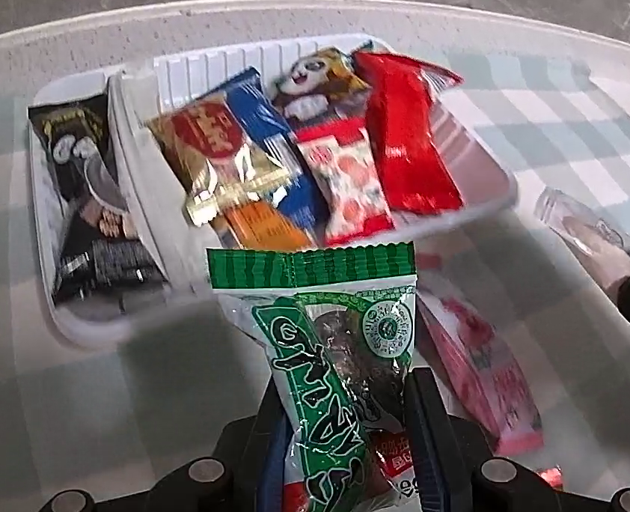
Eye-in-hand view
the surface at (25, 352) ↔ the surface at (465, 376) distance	234 mm
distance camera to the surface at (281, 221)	256 mm
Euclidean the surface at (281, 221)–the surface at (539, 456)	205 mm
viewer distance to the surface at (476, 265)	307 mm
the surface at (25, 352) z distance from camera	204 mm
